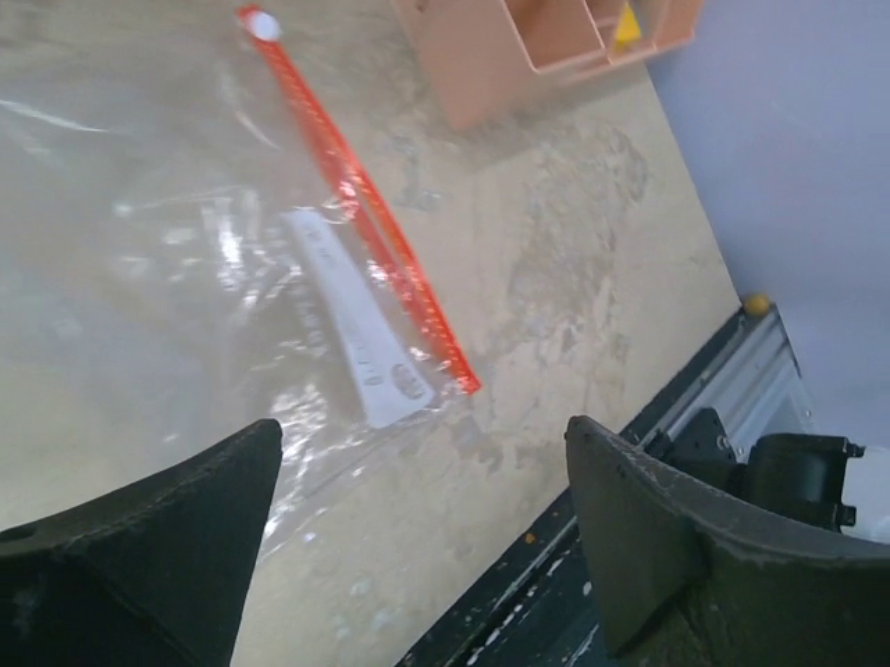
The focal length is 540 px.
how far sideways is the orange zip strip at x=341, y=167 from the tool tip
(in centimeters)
Something like 6.1 cm to the left.

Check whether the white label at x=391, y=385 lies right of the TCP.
nope

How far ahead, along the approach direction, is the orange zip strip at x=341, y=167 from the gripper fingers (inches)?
Approximately 9.2 in.

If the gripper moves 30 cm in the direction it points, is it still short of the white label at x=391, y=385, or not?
nope

